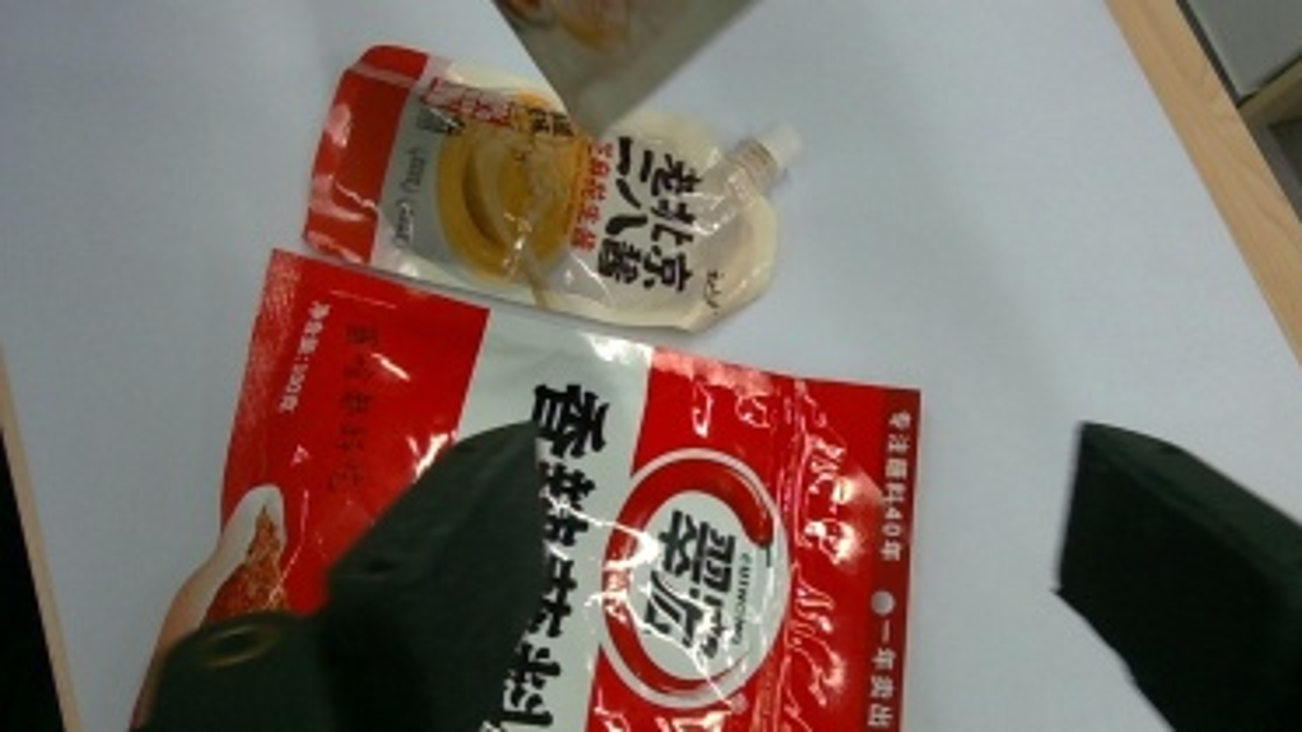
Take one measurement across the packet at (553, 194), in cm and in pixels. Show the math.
Real span ≈ 16.1 cm
Endpoints: (321, 146), (773, 241)
Span in the image = √((773 - 321)² + (241 - 146)²) = 462 px
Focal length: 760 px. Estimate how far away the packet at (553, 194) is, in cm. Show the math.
Depth = focal length · real span / span in the image = 760 · 16.1 / 462 = 26.5 cm
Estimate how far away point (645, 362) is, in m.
0.274
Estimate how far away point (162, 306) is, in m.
0.237
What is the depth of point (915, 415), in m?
0.281
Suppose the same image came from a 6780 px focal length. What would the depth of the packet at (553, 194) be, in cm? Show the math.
Depth = focal length · real span / span in the image = 6780 · 16.1 / 462 = 236.3 cm
